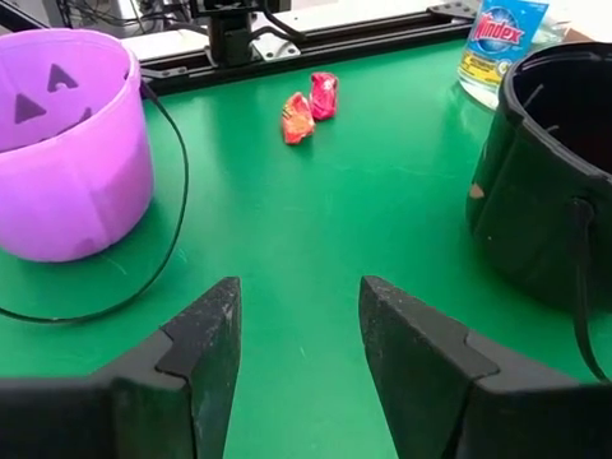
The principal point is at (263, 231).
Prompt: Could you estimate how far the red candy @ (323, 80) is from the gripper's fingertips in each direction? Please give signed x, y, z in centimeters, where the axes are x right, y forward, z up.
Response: (6.3, 38.8, 19.4)

